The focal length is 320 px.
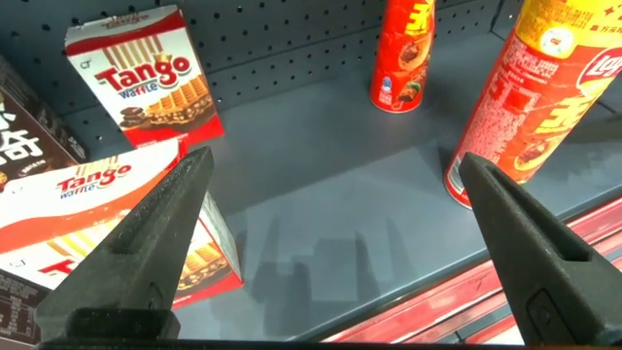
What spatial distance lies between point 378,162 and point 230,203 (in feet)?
0.536

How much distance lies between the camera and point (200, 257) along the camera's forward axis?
209 millimetres

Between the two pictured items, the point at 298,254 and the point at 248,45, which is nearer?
the point at 298,254

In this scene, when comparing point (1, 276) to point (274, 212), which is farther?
point (274, 212)

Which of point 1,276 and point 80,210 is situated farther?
point 1,276

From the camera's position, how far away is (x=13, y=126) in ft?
0.923

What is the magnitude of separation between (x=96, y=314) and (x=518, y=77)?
25.2cm

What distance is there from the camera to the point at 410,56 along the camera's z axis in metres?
0.331

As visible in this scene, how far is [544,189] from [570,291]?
1.025ft

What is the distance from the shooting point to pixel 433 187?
0.331m

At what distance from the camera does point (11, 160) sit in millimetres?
302

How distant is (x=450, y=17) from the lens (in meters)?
0.476

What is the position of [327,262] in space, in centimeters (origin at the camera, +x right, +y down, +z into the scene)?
(1.2, 7.5, 28.4)

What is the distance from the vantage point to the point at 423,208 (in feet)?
1.035

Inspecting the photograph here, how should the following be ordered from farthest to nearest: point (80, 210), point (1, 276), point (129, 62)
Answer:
1. point (129, 62)
2. point (1, 276)
3. point (80, 210)

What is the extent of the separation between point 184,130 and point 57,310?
0.320 m

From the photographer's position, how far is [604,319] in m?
0.065

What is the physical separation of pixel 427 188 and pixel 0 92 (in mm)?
389

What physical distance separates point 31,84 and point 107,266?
0.348 m

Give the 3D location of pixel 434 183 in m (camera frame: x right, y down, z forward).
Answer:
(0.127, 0.005, 0.334)

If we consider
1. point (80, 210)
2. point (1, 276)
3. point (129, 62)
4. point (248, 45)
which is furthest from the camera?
point (248, 45)

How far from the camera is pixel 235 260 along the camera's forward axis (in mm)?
268

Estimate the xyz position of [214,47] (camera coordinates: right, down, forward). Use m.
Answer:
(-0.110, -0.146, 0.353)
